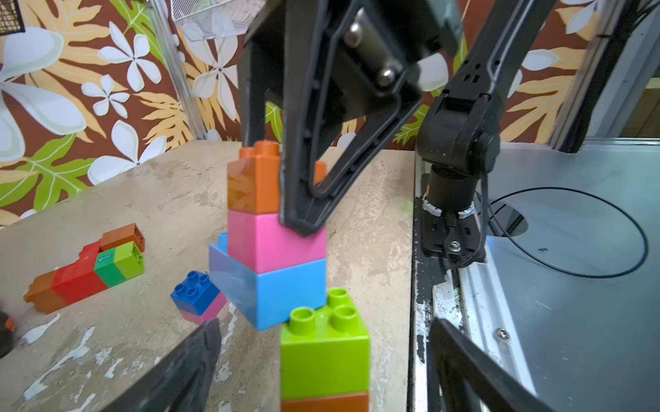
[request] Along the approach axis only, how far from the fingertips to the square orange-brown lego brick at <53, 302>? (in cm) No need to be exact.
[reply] 13 cm in the pointing direction.
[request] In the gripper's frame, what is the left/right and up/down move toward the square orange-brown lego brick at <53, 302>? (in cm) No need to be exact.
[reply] The gripper should go 31 cm to the left and 13 cm down.
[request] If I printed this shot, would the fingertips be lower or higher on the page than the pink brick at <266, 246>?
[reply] The fingertips are lower in the shot.
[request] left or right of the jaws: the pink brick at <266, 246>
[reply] Confirmed: left.
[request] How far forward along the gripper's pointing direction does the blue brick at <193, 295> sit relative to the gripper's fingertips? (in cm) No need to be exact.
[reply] Around 10 cm forward.
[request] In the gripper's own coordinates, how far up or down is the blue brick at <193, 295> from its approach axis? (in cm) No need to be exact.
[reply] The gripper's vertical error to the blue brick at <193, 295>, expressed in its own frame, is 9 cm down.
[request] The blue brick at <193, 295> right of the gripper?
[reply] nope
